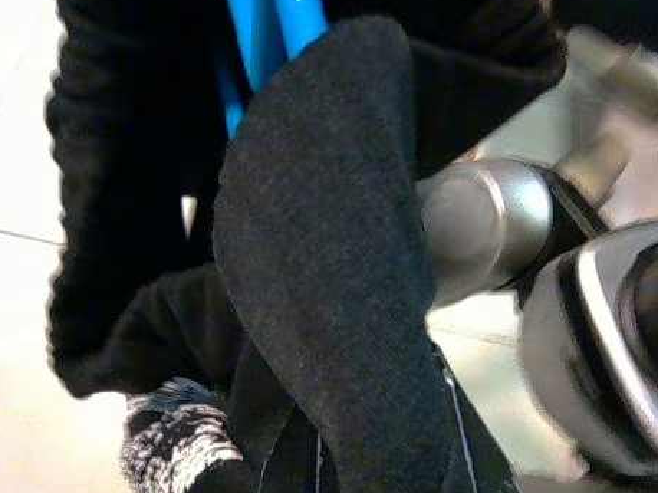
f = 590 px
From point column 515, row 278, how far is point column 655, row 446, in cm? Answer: 13.6cm
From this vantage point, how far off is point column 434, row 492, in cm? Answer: 6.0cm
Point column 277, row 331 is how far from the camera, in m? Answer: 0.066m
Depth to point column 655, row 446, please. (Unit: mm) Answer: 255mm
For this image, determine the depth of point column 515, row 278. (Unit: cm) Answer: 36.8cm
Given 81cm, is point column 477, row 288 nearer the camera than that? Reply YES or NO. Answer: YES
